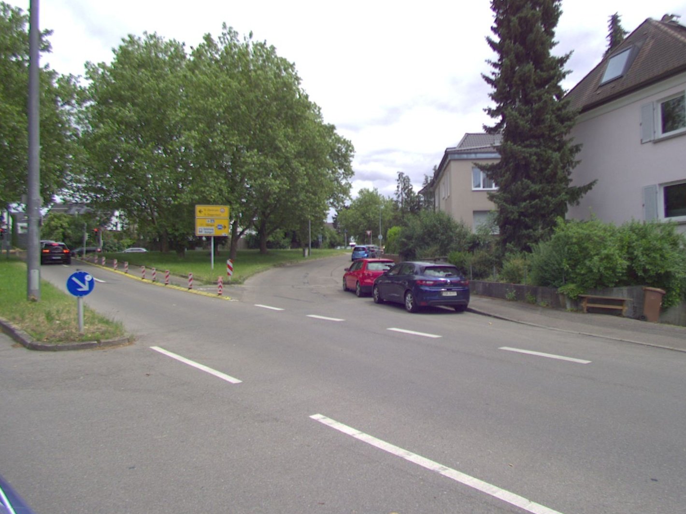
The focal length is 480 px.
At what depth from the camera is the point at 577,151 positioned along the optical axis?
17861 mm

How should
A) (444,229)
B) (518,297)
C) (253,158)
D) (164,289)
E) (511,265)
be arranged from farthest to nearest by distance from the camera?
(253,158) > (444,229) > (164,289) > (511,265) > (518,297)

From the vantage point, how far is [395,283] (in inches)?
567

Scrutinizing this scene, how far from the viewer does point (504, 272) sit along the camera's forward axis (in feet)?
57.9

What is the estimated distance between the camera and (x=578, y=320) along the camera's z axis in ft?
37.4

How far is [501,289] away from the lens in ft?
51.0

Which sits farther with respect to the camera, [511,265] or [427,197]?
[427,197]

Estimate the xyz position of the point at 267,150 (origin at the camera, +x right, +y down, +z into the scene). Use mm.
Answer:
(-6867, -9611, 45115)

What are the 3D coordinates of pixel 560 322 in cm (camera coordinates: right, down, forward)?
(529, 154, 1138)

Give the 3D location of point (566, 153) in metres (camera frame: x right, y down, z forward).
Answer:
(8.25, -3.72, 17.10)

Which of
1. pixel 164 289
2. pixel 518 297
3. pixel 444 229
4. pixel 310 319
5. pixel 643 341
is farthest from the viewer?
pixel 444 229

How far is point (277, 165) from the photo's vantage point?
3756 centimetres

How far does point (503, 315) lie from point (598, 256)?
313 cm

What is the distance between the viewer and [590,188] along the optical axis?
57.3ft

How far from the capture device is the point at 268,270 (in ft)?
122

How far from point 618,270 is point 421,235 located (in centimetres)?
1163

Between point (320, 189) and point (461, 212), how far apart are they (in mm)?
14865

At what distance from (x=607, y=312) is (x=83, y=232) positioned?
83.4 m

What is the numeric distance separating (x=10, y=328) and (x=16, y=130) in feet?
94.3

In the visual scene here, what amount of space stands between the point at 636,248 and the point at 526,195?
509cm

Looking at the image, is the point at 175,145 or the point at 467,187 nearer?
the point at 467,187

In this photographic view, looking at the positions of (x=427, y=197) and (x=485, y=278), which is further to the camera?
(x=427, y=197)

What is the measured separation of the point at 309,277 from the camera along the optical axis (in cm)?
3116
